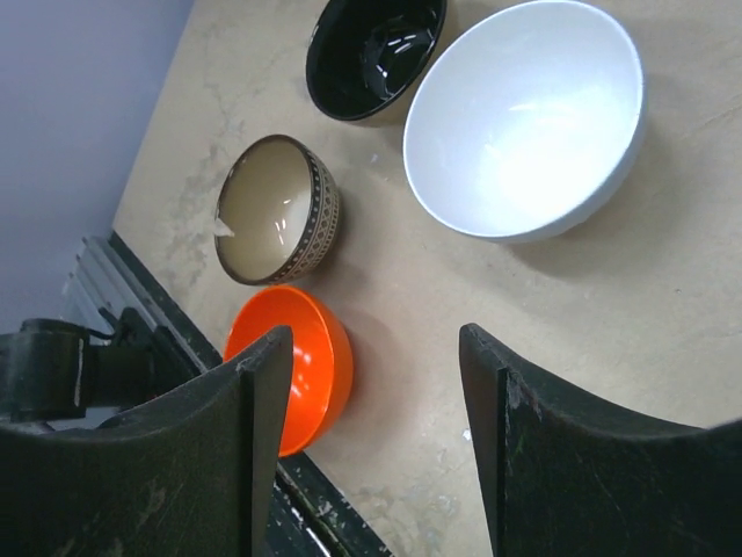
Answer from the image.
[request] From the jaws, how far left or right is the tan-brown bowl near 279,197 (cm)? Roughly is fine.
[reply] Left by 8 cm.
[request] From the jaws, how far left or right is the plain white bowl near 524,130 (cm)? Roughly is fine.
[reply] Right by 8 cm.
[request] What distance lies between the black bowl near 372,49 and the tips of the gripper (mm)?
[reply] 265 mm.
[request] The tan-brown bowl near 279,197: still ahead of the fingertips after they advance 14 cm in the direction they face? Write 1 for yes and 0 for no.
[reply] 1
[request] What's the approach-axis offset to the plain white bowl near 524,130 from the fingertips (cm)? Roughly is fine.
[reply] 15 cm.
